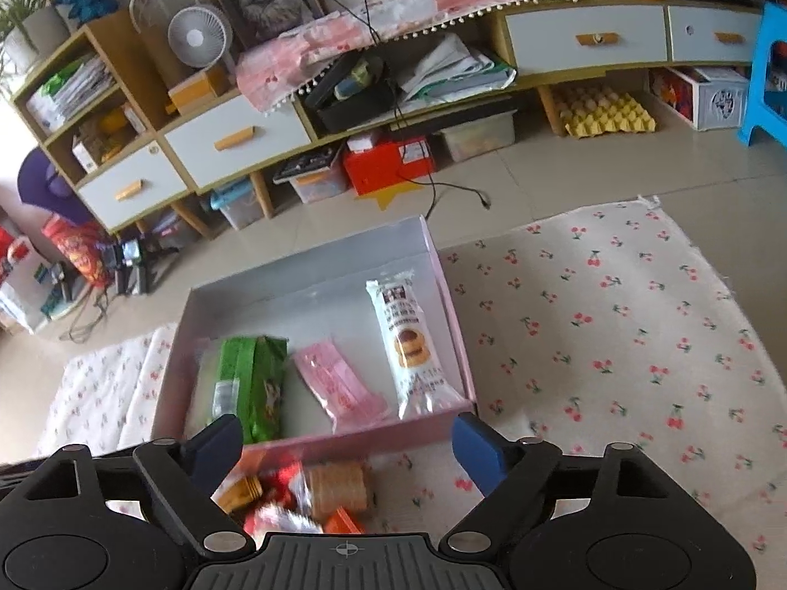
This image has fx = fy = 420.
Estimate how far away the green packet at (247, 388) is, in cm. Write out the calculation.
True size ~ 5.2 cm
Opposite edges: (215, 386), (280, 391)
Apparent size = sqrt((280 - 215)**2 + (391 - 386)**2) = 65 px
Distance = focal length * true size / apparent size = 420 * 5.2 / 65 = 33.6 cm
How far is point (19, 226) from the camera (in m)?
1.497
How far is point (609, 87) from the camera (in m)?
0.984
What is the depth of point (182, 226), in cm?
126.9
